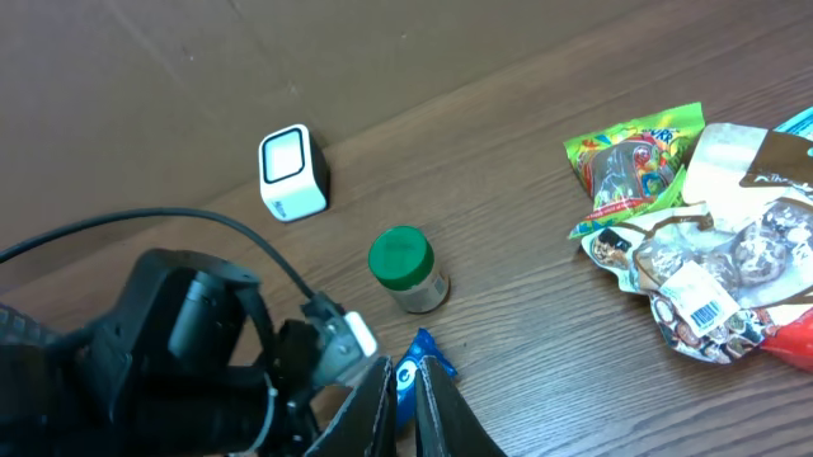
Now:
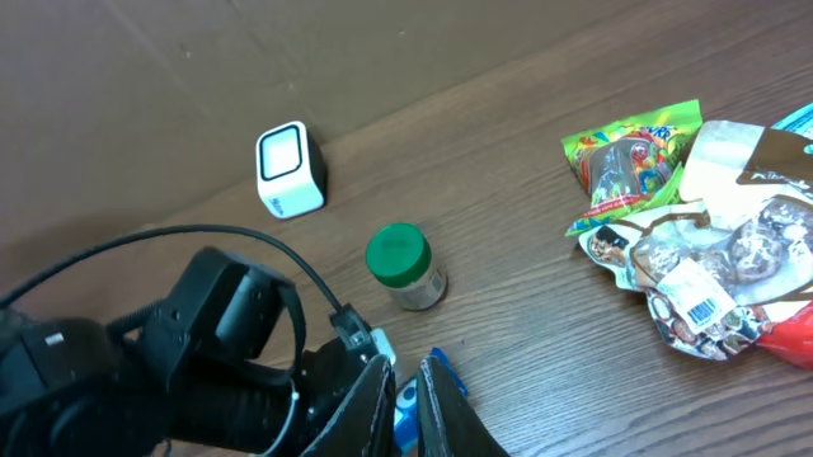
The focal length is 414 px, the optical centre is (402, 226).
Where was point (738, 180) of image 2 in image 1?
[741, 183]
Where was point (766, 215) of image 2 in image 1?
[770, 217]
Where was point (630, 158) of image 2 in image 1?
[633, 160]
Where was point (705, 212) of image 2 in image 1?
[708, 215]
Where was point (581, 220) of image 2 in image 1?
[583, 222]
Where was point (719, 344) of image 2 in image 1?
[723, 347]
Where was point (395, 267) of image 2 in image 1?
[398, 270]
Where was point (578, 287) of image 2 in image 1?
[581, 290]
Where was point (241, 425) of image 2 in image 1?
moved
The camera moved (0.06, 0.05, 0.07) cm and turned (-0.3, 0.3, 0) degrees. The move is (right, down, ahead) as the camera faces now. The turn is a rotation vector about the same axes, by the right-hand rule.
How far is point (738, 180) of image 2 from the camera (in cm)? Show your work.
In image 1: (741, 183)
Lens distortion: small
Corrected for the turn = (741, 183) rotated by (0.3, -0.3, 0) degrees = (738, 181)
Shift in y = 181 − 180 = 1 px, too small to triangulate
Estimated depth ≈ 36.9 cm
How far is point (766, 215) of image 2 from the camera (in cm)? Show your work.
In image 1: (770, 217)
Lens distortion: small
Corrected for the turn = (770, 217) rotated by (0.3, -0.3, 0) degrees = (766, 215)
Shift in x = 766 − 766 = 0 px, too small to triangulate
Estimated depth ≈ 33.9 cm
